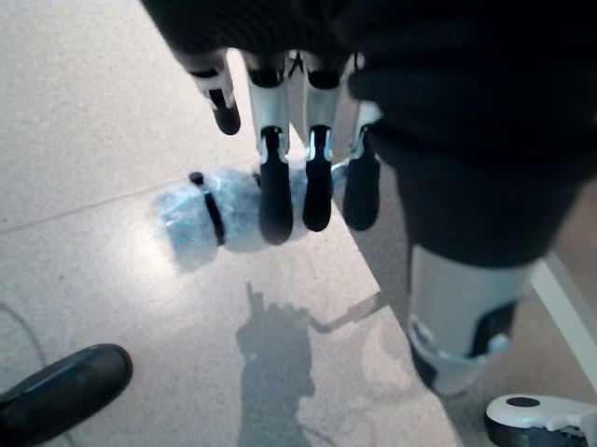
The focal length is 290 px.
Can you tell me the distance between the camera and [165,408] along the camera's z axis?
346mm

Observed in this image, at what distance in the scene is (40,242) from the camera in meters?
0.362

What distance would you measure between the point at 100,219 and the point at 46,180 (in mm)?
87

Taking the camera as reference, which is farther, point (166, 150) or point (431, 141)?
point (166, 150)

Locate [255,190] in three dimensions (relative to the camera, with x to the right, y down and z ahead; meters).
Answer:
(-0.026, -0.026, 0.151)

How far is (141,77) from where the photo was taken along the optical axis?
1.531ft

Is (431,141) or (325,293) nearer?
(431,141)

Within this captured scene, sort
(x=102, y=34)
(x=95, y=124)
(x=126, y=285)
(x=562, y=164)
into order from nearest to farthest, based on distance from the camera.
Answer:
(x=562, y=164) → (x=126, y=285) → (x=95, y=124) → (x=102, y=34)

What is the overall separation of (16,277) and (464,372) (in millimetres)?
465

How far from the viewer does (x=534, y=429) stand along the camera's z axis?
37.6cm

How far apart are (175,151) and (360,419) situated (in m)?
0.471

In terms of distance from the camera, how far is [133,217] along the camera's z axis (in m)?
0.401

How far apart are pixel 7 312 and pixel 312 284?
0.367 m

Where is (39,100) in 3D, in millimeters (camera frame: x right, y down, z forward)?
(-377, -199, 413)

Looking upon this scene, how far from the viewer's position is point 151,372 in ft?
1.159

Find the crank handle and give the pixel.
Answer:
(215, 217)

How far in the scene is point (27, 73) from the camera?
0.420 m

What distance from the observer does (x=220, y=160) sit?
46.1 centimetres
